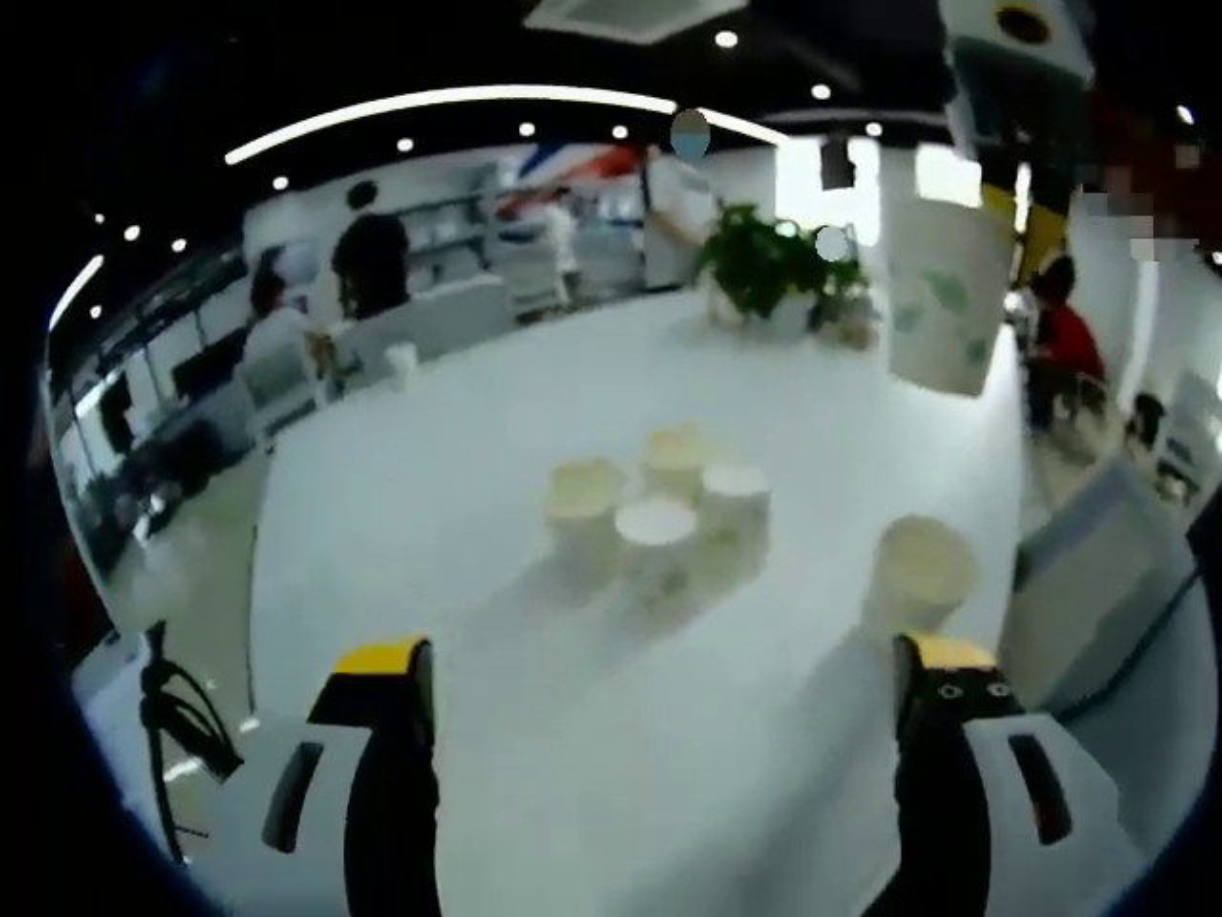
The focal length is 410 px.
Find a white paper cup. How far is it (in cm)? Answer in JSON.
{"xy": [655, 526], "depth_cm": 25.6}
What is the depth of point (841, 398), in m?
0.58
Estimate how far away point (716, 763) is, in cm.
19.4
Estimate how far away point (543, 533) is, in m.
0.37
